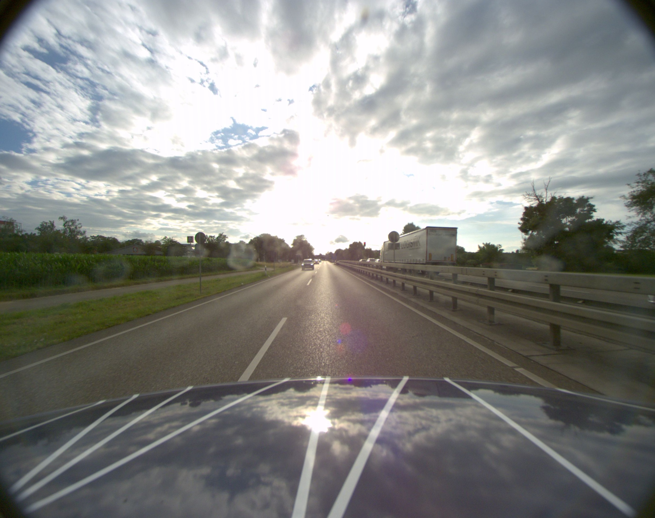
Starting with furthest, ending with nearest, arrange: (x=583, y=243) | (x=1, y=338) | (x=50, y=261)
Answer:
(x=583, y=243), (x=50, y=261), (x=1, y=338)

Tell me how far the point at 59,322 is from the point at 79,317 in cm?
56

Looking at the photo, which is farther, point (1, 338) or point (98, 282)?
point (98, 282)

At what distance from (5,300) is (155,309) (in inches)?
293

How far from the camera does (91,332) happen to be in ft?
19.1

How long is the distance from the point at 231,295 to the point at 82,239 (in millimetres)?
101798

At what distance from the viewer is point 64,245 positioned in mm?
73801

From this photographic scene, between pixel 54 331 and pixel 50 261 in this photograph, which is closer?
pixel 54 331

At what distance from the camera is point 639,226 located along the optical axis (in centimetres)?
1435

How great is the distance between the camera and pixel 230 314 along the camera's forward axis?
732cm

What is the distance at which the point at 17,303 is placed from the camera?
389 inches

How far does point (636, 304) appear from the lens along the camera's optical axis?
253 centimetres

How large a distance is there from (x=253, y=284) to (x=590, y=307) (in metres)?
16.2

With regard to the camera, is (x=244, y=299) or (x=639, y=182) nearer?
(x=244, y=299)

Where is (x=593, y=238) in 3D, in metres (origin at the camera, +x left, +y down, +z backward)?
(-18.52, -1.63, -16.10)

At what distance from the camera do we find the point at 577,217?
17.3 metres

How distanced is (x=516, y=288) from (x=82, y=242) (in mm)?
110913

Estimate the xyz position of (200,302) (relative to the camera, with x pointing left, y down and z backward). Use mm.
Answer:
(5483, 1737, -9840)

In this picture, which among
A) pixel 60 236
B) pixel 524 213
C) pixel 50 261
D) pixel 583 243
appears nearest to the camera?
pixel 50 261

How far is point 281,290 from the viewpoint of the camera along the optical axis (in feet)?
41.5

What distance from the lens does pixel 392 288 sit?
37.5 ft

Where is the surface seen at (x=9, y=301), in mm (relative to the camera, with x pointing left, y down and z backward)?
(13585, 1678, -9797)

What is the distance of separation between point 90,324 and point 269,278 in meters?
15.3
